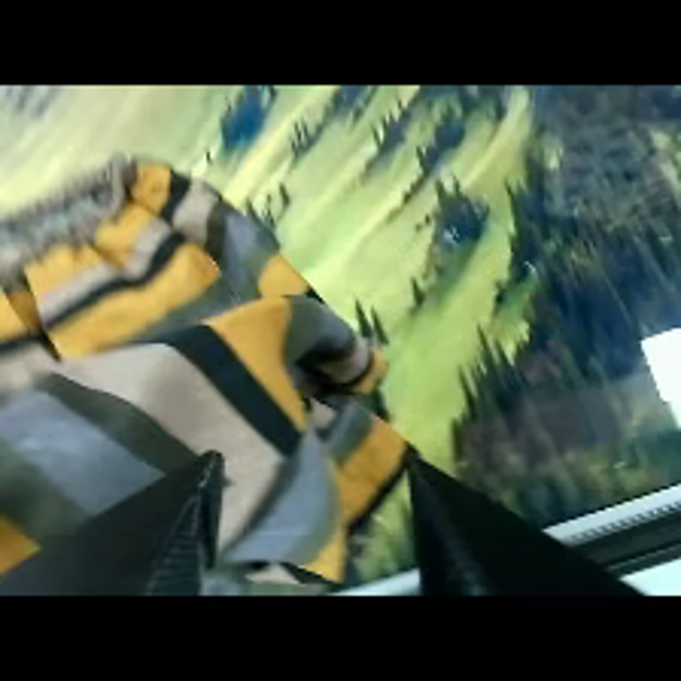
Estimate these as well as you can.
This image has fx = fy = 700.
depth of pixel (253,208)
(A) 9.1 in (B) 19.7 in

(B) 19.7 in

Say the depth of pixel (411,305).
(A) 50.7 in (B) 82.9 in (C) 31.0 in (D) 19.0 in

(D) 19.0 in

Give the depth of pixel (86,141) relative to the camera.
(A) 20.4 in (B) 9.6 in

(A) 20.4 in

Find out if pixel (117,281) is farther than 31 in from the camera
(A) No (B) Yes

(A) No

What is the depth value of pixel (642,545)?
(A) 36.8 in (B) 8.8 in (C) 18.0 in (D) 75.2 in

(C) 18.0 in

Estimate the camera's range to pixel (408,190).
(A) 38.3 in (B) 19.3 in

(B) 19.3 in

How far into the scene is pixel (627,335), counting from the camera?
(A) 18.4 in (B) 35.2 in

(A) 18.4 in

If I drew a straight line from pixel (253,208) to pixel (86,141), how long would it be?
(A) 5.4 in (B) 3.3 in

(A) 5.4 in

